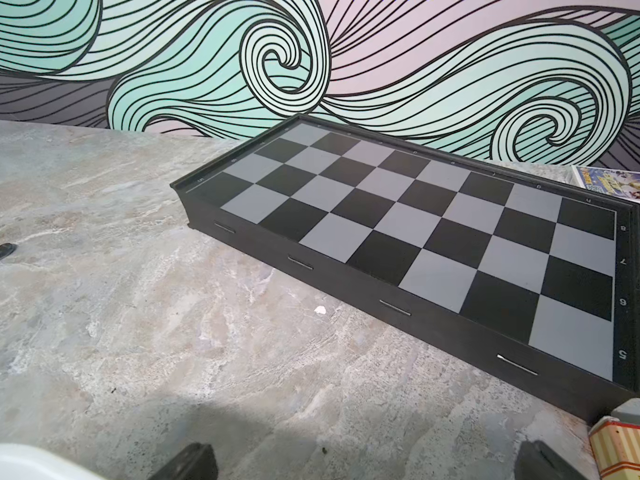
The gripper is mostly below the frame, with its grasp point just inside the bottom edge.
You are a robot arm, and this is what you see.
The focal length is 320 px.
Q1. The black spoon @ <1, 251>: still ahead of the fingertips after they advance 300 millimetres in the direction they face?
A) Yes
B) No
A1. B)

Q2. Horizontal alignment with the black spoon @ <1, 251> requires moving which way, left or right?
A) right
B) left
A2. B)

